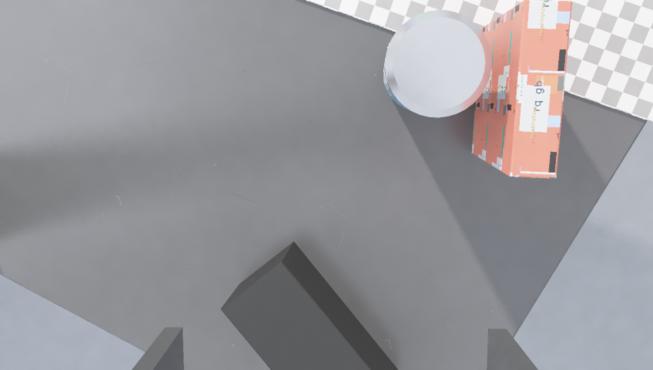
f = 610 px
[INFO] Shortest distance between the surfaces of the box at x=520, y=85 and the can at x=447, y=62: 1.3 cm
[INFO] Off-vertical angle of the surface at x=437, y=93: 90°
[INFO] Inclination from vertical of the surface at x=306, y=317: 90°
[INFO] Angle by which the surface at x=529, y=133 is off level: 0°
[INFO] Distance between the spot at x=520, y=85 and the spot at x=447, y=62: 3.8 cm
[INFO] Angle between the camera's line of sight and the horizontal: 80°
